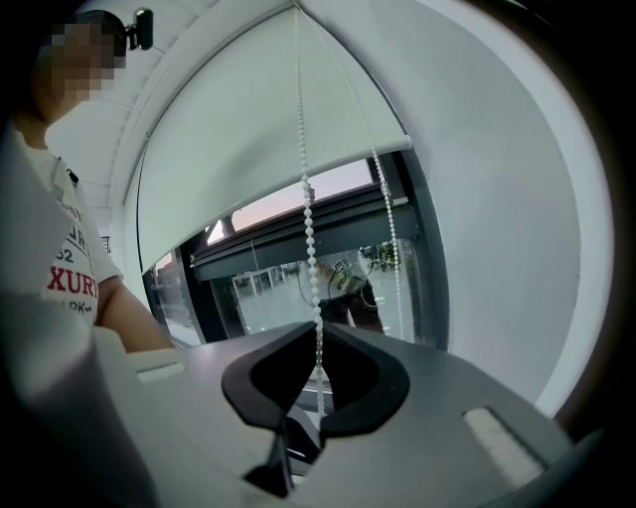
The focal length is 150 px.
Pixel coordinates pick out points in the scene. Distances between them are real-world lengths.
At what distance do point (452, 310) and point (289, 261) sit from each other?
1.312 ft

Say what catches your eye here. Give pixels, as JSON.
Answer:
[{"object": "bead chain", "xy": [309, 227]}, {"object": "blind", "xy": [268, 149]}]

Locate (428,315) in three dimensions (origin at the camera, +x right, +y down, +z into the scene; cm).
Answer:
(27.5, 16.5, 32.2)

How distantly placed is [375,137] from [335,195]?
187 millimetres

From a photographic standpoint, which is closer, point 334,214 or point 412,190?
point 412,190

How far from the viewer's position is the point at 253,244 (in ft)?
1.380

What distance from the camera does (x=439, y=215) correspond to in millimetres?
238

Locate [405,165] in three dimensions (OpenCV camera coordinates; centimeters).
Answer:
(17.0, -17.4, 25.6)

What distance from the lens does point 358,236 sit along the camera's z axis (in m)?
0.338

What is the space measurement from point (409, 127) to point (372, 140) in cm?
16.1

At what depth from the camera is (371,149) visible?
0.165 meters

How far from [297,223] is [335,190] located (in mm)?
129

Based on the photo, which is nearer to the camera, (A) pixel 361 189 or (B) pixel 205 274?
(A) pixel 361 189

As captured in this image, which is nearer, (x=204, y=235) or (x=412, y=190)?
(x=412, y=190)

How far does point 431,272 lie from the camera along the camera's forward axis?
0.881 feet

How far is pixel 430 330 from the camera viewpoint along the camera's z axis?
1.028ft

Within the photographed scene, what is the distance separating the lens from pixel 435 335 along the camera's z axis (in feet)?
0.921

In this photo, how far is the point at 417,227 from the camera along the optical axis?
0.296 metres
